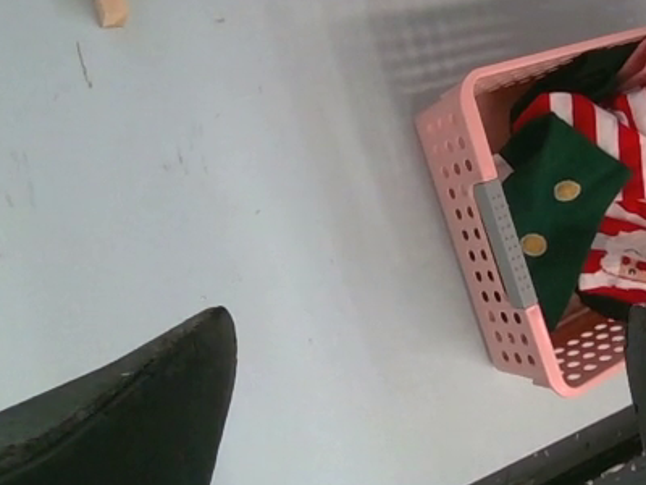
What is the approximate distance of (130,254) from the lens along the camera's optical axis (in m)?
0.41

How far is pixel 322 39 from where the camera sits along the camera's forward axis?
460 millimetres

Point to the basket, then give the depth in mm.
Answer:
(469, 196), 436 mm

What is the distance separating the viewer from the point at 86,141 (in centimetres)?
40.5

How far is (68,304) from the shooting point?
1.298 feet

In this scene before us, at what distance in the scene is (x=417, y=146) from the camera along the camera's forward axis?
0.48 meters

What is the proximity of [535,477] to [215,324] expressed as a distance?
0.43 m

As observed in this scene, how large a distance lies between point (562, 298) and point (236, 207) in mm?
221

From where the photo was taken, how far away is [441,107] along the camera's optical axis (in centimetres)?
43.5

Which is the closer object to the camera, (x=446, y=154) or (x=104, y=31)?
(x=104, y=31)

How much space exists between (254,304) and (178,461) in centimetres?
31.0

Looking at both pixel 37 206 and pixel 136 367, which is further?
pixel 37 206

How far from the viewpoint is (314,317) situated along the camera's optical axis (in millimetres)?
444

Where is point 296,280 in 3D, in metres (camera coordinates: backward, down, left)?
(-0.442, 0.024, 0.015)

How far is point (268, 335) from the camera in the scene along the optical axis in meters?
0.43

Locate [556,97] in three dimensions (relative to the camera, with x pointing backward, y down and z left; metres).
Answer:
(-0.448, -0.097, -0.157)

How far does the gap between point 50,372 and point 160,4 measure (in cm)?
21.6

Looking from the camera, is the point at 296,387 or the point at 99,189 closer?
the point at 99,189
